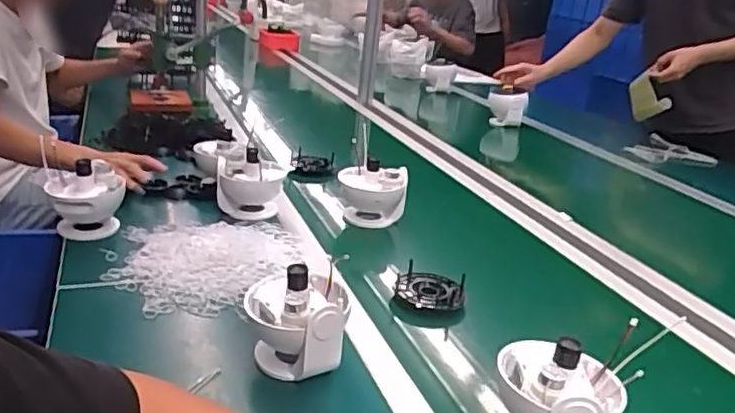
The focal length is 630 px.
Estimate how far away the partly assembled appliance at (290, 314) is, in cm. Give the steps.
Edges: (296, 262), (296, 382)
True span ≈ 13.5 cm
Apparent span = 382 − 262 = 120 px
Depth = focal length × true span ÷ apparent span = 630 × 13.5 ÷ 120 = 70.9 cm
